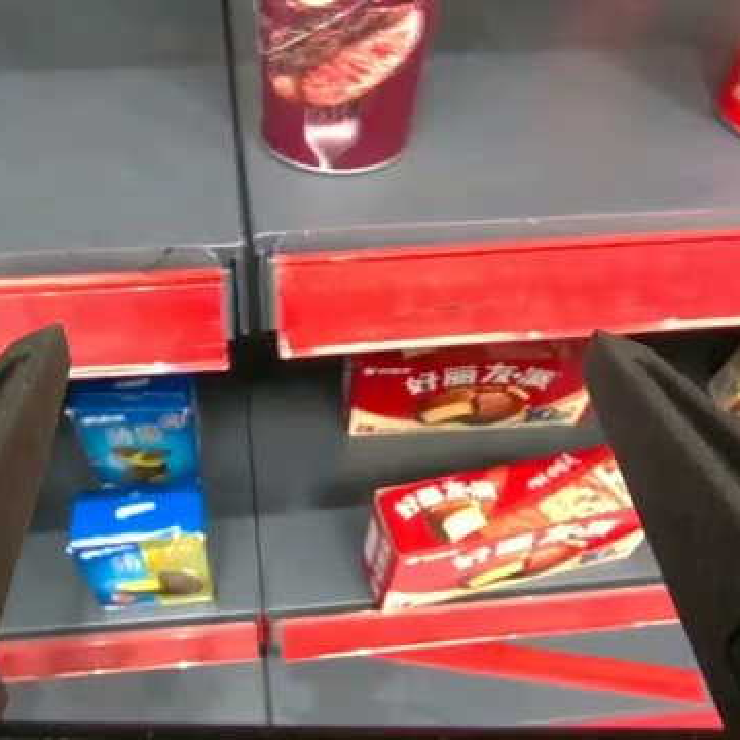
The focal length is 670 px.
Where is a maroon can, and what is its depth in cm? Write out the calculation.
Pixel: (342, 48)
Edges: (264, 86), (418, 86)
Size in pixels = 418 - 264 = 154 px
Physical size: about 5.9 cm
Depth = focal length * physical size / size in pixels = 670 * 5.9 / 154 = 25.7 cm
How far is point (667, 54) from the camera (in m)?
0.333
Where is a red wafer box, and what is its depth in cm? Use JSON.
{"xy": [484, 531], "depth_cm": 49.9}
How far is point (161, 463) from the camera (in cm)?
59.8
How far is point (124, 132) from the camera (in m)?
0.293
